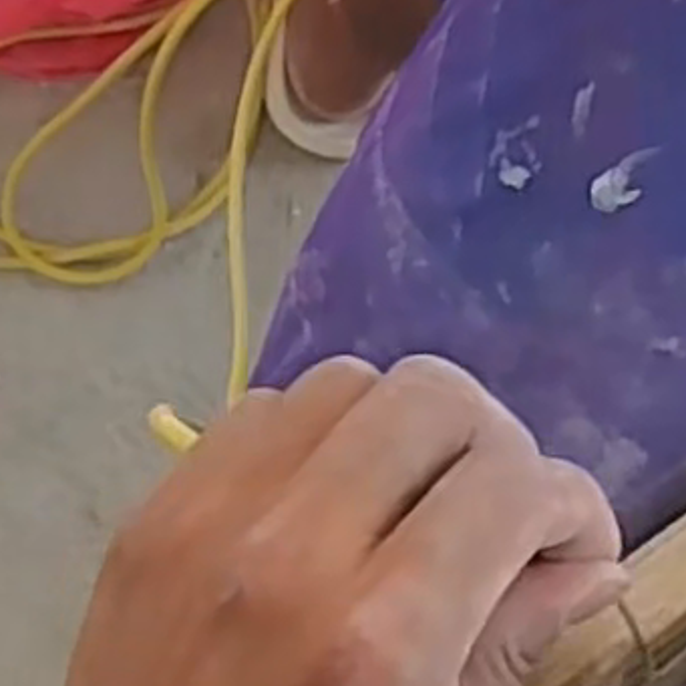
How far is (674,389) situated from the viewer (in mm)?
296

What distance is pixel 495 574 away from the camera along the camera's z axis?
0.234m

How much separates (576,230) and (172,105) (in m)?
0.523

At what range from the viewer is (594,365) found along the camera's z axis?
293 mm

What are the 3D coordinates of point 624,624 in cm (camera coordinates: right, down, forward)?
(5.6, 5.6, 28.1)

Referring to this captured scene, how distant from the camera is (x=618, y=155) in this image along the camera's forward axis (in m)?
0.287

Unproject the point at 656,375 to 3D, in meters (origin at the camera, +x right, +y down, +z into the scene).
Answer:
(0.065, 0.007, 0.294)

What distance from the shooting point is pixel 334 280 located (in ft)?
1.038

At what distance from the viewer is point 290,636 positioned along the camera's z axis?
226mm

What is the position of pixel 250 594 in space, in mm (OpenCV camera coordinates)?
(-16, 42, 230)

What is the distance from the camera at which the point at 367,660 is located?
0.721ft

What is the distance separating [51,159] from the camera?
0.780 m

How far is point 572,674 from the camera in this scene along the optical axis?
283 mm

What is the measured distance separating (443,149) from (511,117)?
17 millimetres

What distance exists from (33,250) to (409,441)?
0.572 m
